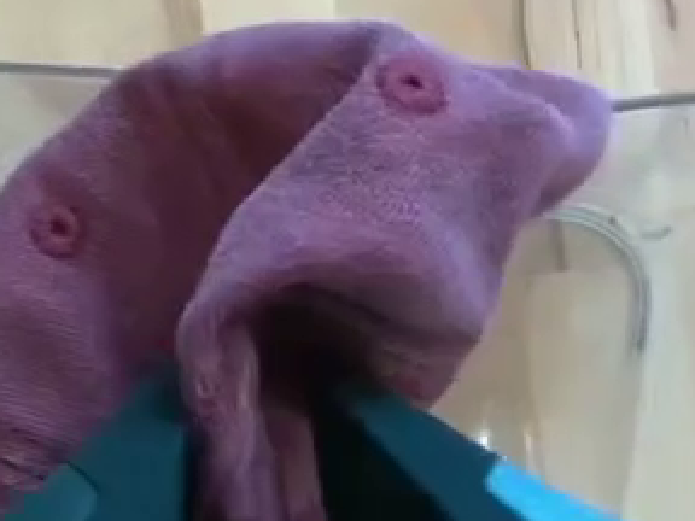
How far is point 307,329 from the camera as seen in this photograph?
101 millimetres

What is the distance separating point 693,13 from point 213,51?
17.9 centimetres

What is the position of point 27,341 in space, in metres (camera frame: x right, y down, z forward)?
(-0.047, 0.012, 0.109)

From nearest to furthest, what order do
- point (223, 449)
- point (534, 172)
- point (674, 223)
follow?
point (223, 449), point (534, 172), point (674, 223)

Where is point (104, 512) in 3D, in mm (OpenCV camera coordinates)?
(-20, 21, 63)

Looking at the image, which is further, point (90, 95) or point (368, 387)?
point (90, 95)

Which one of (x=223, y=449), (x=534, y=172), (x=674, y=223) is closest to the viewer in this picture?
(x=223, y=449)

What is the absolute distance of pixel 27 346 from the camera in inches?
4.29

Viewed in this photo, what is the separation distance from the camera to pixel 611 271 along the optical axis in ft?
0.801

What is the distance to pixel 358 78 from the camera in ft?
0.356

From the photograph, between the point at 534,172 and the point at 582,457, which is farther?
the point at 582,457

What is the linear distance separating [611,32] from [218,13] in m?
0.118

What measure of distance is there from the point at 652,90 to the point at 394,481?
0.653 ft

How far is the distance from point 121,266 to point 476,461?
0.062 meters

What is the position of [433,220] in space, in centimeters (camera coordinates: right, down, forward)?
(1.0, -0.5, 10.0)

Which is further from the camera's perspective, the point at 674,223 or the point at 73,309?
the point at 674,223

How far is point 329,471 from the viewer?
98 mm

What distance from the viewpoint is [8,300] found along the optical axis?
0.357ft

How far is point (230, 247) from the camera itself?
96 millimetres

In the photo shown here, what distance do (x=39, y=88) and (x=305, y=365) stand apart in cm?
20.0

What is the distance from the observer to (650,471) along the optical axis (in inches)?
9.57

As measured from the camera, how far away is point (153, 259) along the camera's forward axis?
11.6cm
